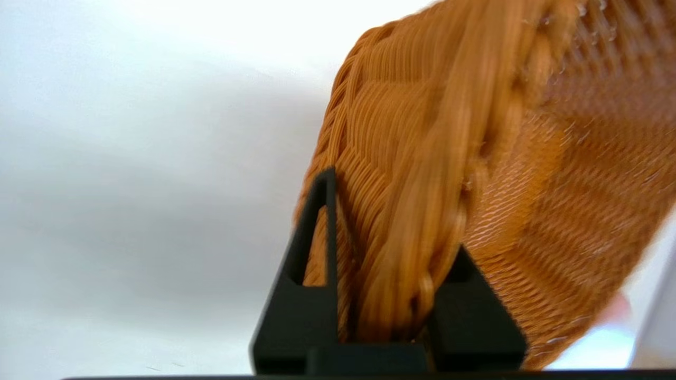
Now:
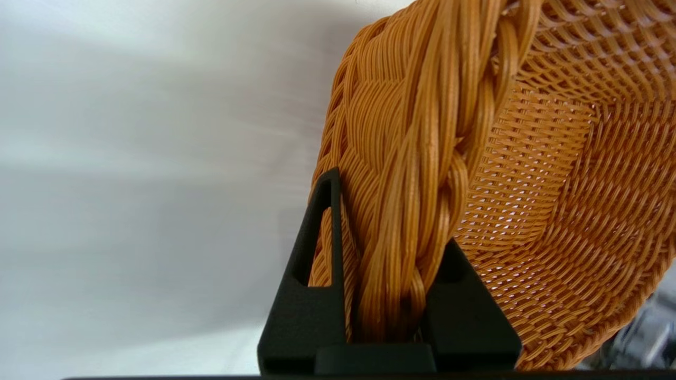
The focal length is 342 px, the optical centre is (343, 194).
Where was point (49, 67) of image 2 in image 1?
[276, 144]
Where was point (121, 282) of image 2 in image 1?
[262, 269]
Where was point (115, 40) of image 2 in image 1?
[305, 136]
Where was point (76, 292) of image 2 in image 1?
[240, 267]
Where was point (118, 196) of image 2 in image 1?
[279, 214]
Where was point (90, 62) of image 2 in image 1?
[292, 144]
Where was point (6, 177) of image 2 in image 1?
[240, 192]
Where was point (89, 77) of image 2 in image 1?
[289, 151]
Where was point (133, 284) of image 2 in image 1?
[267, 273]
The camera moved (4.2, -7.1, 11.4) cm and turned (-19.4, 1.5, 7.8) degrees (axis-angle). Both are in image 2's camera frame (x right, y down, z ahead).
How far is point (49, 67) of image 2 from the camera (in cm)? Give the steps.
Match in image 1: (276, 144)
Lens distortion: small
Without the rotation = (276, 144) rotated by (19.4, -1.5, -7.8) degrees = (243, 26)
Disparity in x = 243 − 49 = 194 px
Pixels from centre = 243 − 343 = -100 px
Depth = (focal length × move right − pixels from centre × move ahead) / disparity = (342 × 4.2 − (-100) × 11.4) / 194 = (1436.4 − (-1140)) / 194 = 2576.4 / 194 = 13.3 cm
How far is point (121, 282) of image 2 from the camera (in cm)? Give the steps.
Match in image 1: (262, 269)
Lens distortion: small
Without the rotation = (262, 269) rotated by (19.4, -1.5, -7.8) degrees = (257, 163)
Disparity in x = 257 − 121 = 136 px
Pixels from centre = 257 − 343 = -86 px
Depth = (focal length × move right − pixels from centre × move ahead) / disparity = (342 × 4.2 − (-86) × 11.4) / 136 = (1436.4 − (-980.4)) / 136 = 2416.8 / 136 = 17.8 cm
